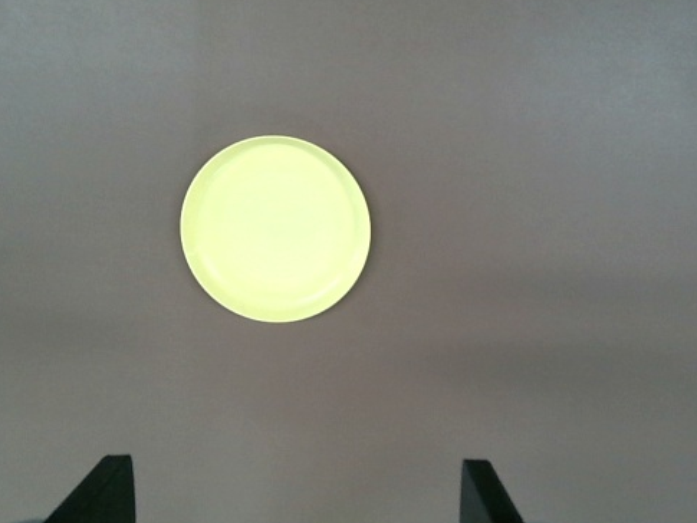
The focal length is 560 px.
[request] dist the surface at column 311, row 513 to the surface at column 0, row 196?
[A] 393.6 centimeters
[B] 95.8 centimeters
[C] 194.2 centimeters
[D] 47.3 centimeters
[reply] D
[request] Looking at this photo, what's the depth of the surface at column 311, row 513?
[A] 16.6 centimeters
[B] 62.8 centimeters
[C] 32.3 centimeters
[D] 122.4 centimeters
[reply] B
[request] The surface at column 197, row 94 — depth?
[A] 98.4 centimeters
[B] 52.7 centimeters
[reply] B
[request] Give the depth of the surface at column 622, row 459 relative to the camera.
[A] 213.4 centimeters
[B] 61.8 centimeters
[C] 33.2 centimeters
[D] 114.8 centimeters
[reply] B
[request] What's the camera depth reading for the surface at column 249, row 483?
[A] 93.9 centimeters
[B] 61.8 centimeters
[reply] B
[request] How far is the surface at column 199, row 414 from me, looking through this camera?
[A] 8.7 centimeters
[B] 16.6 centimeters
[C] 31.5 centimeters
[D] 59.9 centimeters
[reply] D
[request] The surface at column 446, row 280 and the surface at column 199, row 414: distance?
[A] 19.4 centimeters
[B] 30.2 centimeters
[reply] B
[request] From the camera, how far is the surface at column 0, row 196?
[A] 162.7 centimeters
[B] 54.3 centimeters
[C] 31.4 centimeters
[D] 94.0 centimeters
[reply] B
